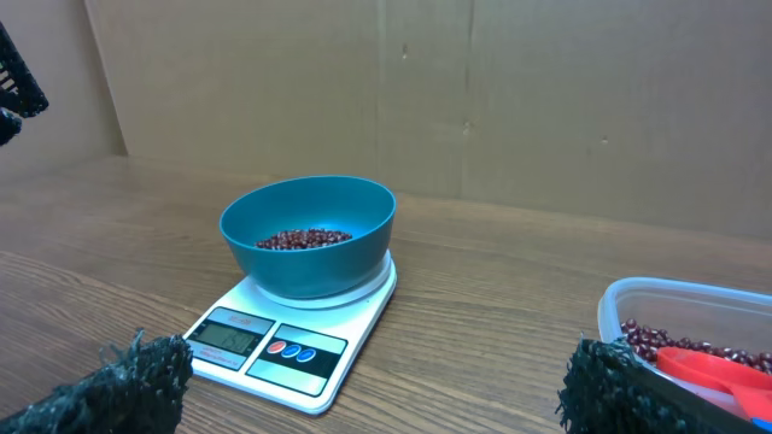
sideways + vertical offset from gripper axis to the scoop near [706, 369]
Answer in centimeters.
The alignment correction needed for the scoop near [706, 369] in the gripper's frame is 19.4 cm right and 11.0 cm down.
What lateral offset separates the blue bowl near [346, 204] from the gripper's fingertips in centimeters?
The TCP must translate sideways to align with the blue bowl, by 4.4 cm left.
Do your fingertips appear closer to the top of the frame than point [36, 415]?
Yes.
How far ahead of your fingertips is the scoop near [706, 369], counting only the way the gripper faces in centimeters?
Measured along the approach axis, the fingertips are short of the scoop near [706, 369] by 10.3 cm.
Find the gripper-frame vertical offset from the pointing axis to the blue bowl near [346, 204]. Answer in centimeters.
For the arm to point straight at the blue bowl near [346, 204], its up/down shift in the gripper's own frame is 10.5 cm down.
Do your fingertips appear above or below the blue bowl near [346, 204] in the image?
In the image, the fingertips are below the blue bowl near [346, 204].
